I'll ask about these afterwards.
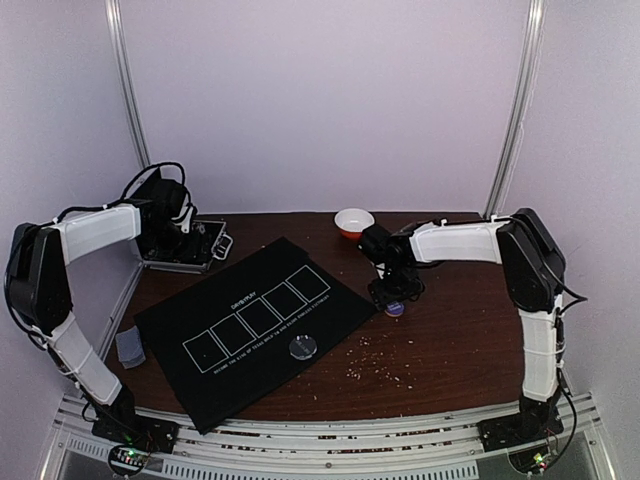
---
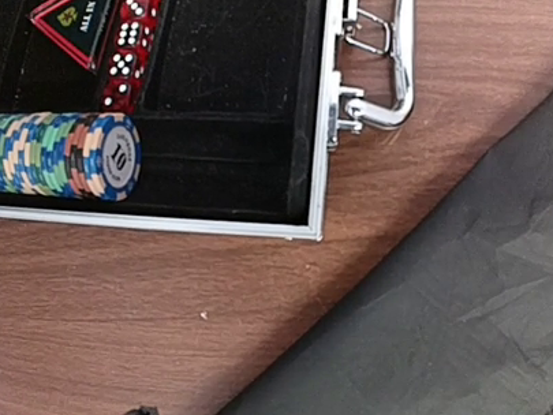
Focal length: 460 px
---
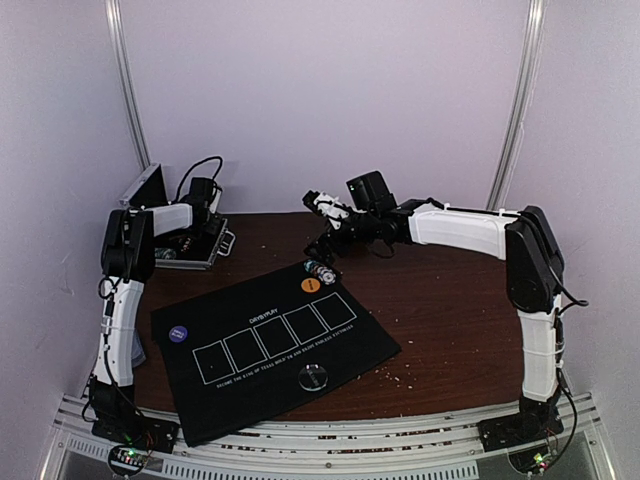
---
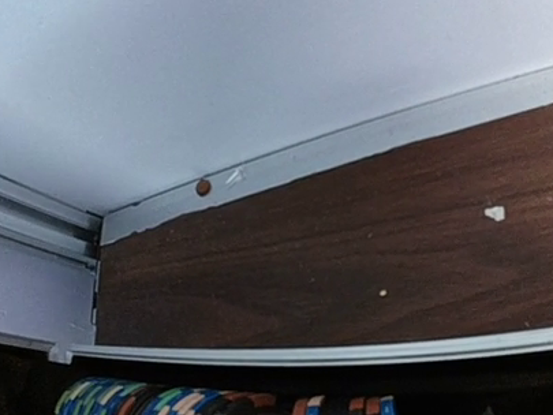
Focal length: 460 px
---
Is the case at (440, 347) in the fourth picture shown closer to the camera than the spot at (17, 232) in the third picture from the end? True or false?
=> true
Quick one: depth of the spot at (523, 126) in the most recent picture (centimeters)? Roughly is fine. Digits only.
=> 13
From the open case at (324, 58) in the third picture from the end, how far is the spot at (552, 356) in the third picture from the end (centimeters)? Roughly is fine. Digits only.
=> 17
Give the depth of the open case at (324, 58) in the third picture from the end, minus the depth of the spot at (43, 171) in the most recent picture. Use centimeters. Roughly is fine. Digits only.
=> -5
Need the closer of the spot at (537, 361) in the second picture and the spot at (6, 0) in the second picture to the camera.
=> spot at (537, 361) in the second picture
